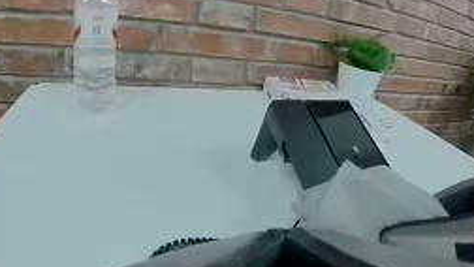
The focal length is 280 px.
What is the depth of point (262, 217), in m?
0.285
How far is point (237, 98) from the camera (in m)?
0.584
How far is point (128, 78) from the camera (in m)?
0.520
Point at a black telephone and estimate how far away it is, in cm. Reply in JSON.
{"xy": [316, 136], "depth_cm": 30.6}
